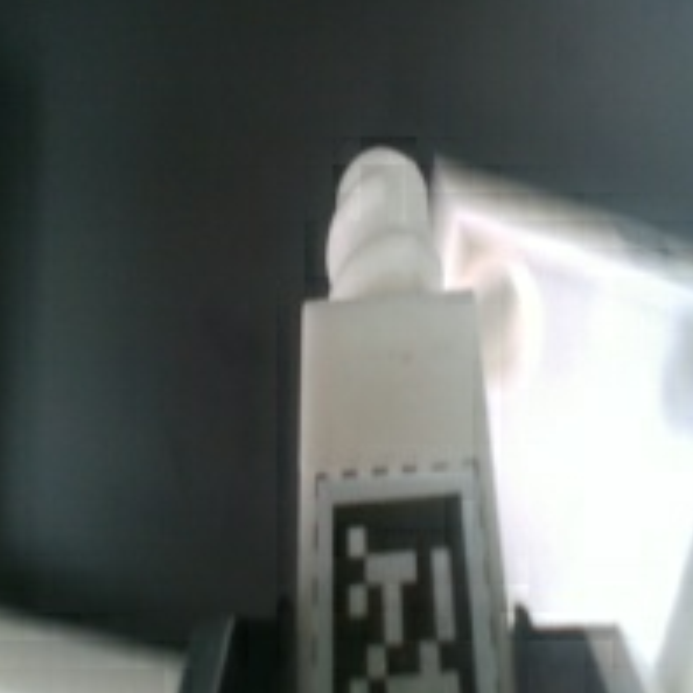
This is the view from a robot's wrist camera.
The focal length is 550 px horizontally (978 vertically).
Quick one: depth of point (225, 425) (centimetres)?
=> 24.6 centimetres
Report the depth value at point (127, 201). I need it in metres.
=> 0.227 metres
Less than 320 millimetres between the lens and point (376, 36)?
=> yes
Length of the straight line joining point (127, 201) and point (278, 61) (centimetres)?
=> 6.9 centimetres
